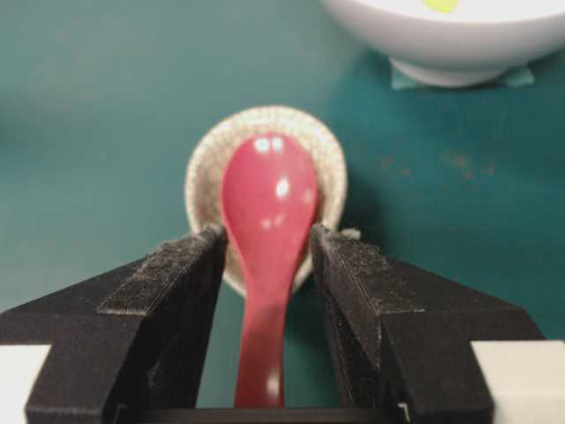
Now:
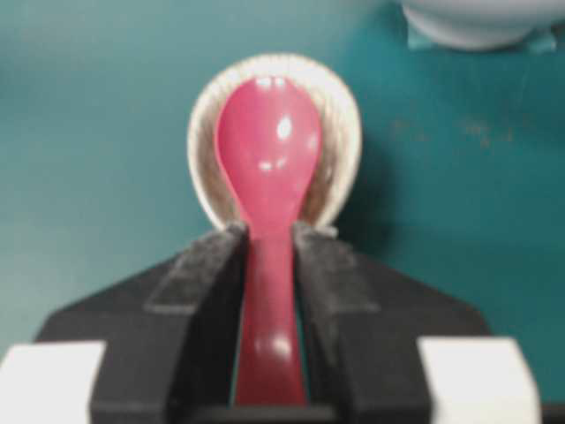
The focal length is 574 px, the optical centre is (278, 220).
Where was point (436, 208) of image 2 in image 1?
[423, 239]
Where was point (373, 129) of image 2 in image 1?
[362, 168]
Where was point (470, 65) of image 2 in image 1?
[451, 102]
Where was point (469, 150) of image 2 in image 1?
[452, 183]
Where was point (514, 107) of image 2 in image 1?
[494, 139]
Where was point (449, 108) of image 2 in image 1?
[433, 143]
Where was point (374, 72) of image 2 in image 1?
[361, 114]
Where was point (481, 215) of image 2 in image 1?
[466, 243]
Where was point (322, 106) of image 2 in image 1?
[309, 151]
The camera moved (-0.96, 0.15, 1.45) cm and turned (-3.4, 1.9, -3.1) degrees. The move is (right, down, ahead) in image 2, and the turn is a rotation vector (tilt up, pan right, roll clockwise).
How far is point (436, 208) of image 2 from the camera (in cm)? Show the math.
Match in image 1: (423, 239)
Lens distortion: small
With the camera's turn undone = (423, 239) rotated by (3.4, -1.9, 3.1) degrees = (403, 212)
Parallax in x = 403 - 436 = -33 px
Pixels from centre = 403 - 278 = 125 px
Depth = (focal length · move right - pixels from centre · move ahead) / parallax = (574 · (-0.96) - 125 · 1.45) / (-33) = (-551.04 - 181.25) / (-33) = -732.29 / (-33) = 22.2 cm
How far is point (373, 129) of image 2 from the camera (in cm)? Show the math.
Match in image 1: (362, 168)
Lens distortion: small
With the camera's turn undone = (362, 168) rotated by (3.4, -1.9, 3.1) degrees = (347, 138)
Parallax in x = 347 - 373 = -26 px
Pixels from centre = 347 - 278 = 69 px
Depth = (focal length · move right - pixels from centre · move ahead) / parallax = (574 · (-0.96) - 69 · 1.45) / (-26) = (-551.04 - 100.05) / (-26) = -651.09 / (-26) = 25.0 cm
